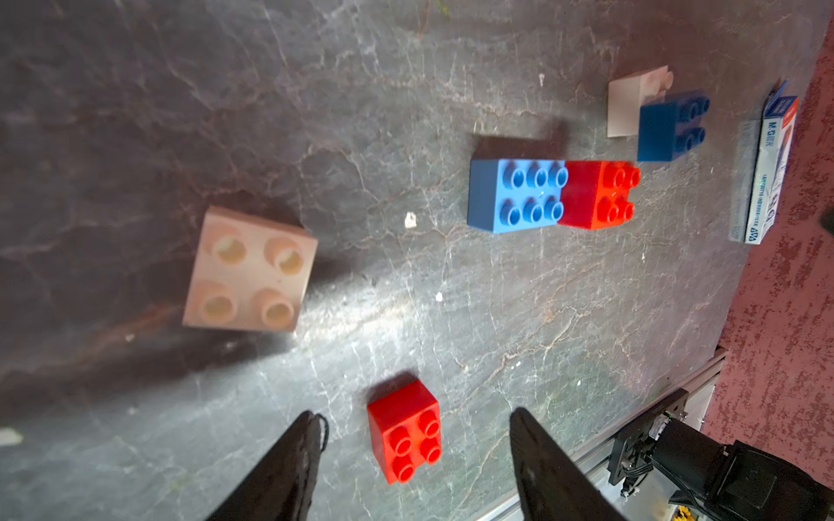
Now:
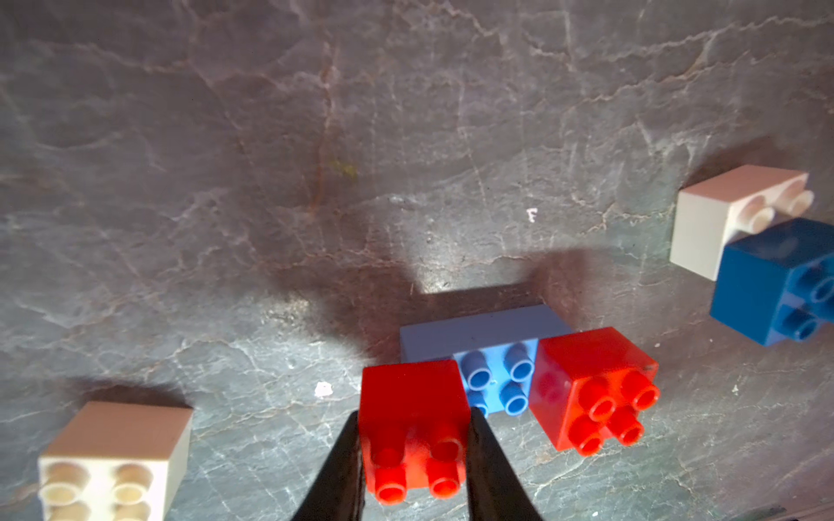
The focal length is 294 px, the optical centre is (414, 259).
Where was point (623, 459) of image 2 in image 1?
[592, 321]
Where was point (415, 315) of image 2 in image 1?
[475, 152]
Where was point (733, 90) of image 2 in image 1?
[626, 20]
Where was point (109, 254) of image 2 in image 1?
[267, 35]
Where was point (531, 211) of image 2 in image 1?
[541, 76]
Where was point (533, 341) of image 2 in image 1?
[562, 162]
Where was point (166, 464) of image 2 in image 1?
[314, 245]
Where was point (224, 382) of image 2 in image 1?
[336, 200]
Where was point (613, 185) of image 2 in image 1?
[579, 68]
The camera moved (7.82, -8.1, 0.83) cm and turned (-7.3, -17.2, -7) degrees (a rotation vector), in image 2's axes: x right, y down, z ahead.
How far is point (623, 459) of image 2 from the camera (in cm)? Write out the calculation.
Same point in image 1: (592, 321)
Lens distortion: small, but non-square pixels can throw off triangulation
Estimated depth ≈ 19.5 cm
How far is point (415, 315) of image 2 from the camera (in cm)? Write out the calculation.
Same point in image 1: (475, 152)
Lens distortion: small
With the camera's turn undone = (475, 152) rotated by (7.3, 17.2, 7) degrees = (602, 106)
Shift in y = 106 - 315 = -209 px
Pixels from centre = 106 - 259 = -153 px
Depth = (focal length × move down - pixels from centre × move ahead) / shift = (294 × (-8.1) - (-153) × 0.83) / (-209) = (-2381.4 - (-126.99)) / (-209) = -2254.41 / (-209) = 10.8 cm
